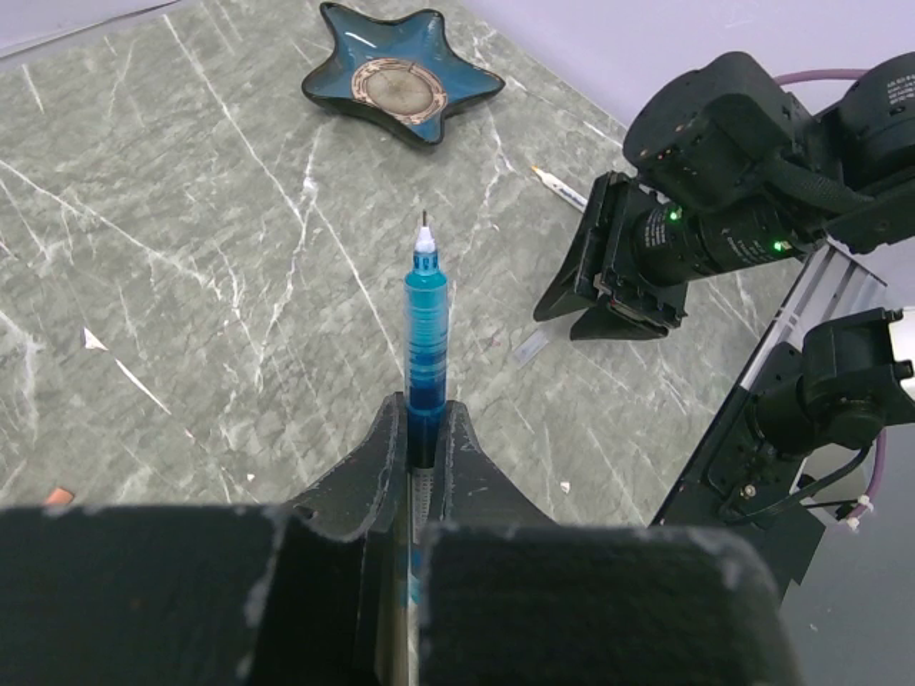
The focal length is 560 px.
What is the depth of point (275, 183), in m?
0.53
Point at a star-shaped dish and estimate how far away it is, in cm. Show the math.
Position in the image: (395, 75)
Endpoints: (332, 55), (495, 93)
Apparent size = √((495 - 332)² + (93 - 55)²) = 167 px
Physical size ≈ 17.9 cm
Depth = focal length · physical size / apparent size = 560 · 17.9 / 167 = 60.0 cm
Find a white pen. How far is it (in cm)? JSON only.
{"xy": [551, 182], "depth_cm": 61.4}
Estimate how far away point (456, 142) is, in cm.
61.0
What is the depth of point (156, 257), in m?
0.47
